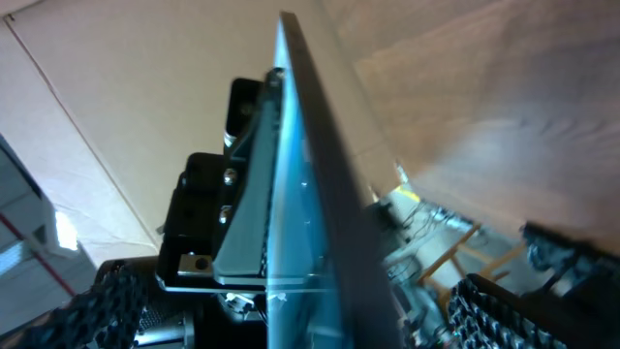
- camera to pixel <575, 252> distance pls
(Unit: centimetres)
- ~44.6 centimetres
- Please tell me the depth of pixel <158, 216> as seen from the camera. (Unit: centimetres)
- ~77.8 centimetres
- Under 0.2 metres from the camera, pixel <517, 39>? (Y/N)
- N
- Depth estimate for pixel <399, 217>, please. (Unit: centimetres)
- ~356.0 centimetres
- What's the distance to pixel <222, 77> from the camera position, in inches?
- ~29.9 inches
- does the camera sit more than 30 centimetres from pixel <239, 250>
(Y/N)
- N
